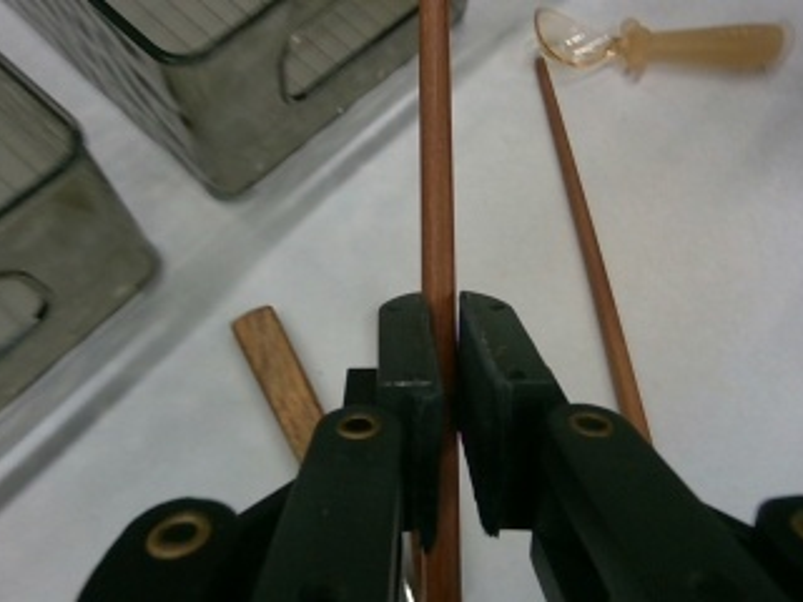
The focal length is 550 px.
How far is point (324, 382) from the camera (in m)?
0.193
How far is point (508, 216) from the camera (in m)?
0.224
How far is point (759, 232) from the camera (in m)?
0.235
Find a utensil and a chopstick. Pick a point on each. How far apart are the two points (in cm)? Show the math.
Utensil: pixel (741, 46), depth ≈ 25.1 cm
Chopstick: pixel (623, 377), depth ≈ 20.4 cm
Offset in the image plane ≈ 16.6 cm
Depth offset = 25.1 − 20.4 = 4.7 cm
Distance = √(offset in the image plane² + depth offset²) = √(16.6² + 4.7²) = 17.3 cm
